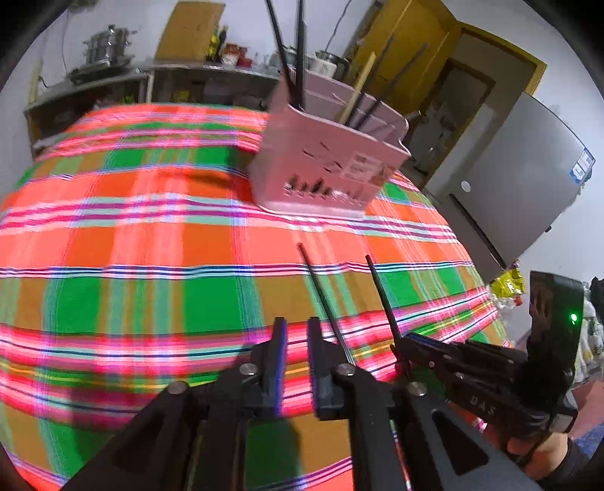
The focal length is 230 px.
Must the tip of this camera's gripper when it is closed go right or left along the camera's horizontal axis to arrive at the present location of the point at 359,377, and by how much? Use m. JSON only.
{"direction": "right", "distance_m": 0.021}

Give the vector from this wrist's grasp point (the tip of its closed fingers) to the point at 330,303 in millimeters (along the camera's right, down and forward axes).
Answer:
(27, -2, 62)

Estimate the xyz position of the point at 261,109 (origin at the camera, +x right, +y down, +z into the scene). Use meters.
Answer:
(-0.255, -1.030, 1.287)

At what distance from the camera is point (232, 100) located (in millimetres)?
1194

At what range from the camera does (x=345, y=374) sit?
74 millimetres

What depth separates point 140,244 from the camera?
0.154 m

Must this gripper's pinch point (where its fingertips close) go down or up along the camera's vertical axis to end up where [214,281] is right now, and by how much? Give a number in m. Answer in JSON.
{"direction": "up", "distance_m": 0.022}

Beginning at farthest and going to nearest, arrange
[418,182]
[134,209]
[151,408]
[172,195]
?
[418,182]
[172,195]
[134,209]
[151,408]

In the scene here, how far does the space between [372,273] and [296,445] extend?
0.579ft

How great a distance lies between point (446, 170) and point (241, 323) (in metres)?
3.170

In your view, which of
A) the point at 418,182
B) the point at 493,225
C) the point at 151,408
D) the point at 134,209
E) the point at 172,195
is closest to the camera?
the point at 151,408

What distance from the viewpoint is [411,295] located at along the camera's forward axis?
9.32 inches

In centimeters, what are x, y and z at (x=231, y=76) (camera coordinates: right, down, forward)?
(-42.8, -118.0, 105.7)

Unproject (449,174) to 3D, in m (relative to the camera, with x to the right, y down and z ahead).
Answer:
(1.893, -1.130, 2.328)

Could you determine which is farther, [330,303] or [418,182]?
[418,182]

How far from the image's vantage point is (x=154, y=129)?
25.0cm

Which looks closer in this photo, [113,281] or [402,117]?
[113,281]

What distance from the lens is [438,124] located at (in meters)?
2.839

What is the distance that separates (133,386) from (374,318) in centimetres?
19.7

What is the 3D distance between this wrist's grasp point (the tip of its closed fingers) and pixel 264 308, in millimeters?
46

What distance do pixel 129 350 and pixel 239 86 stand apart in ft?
5.253

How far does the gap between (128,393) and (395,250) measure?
0.302 meters

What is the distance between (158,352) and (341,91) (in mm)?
316

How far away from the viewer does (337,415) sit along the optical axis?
0.210 feet

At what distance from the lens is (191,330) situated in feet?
0.451

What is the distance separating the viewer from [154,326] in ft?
0.418

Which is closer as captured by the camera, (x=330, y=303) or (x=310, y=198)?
(x=330, y=303)
